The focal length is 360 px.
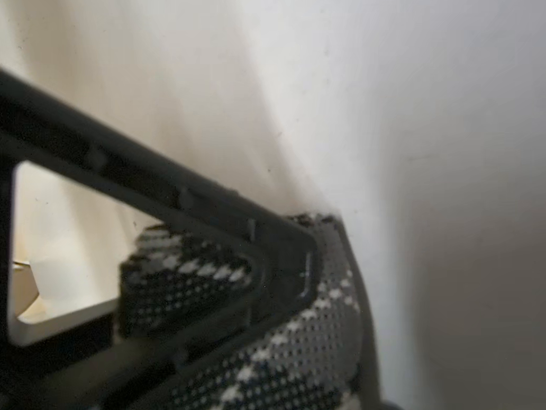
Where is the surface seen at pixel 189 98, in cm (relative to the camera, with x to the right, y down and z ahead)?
(-2.9, -3.4, 12.6)

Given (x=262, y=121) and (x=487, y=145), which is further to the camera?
(x=262, y=121)

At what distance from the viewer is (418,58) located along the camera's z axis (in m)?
0.069

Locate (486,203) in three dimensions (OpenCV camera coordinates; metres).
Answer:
(0.040, 0.000, 0.066)

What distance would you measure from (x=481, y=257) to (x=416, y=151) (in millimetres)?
23

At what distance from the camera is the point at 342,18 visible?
0.256ft

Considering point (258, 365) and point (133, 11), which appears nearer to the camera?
point (258, 365)

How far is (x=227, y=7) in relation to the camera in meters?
0.103

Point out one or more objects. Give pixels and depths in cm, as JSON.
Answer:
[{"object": "argyle sock", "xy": [275, 407], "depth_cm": 7.1}]

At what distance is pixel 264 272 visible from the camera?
71 millimetres

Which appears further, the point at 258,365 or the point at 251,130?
the point at 251,130

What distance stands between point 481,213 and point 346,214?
0.031m

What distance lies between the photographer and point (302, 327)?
0.077 meters

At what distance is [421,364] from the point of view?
3.30 inches

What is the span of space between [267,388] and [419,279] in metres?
0.041

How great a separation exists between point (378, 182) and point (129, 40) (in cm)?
12.1

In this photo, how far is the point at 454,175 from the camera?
6.9 centimetres

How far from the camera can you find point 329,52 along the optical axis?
8.2 cm
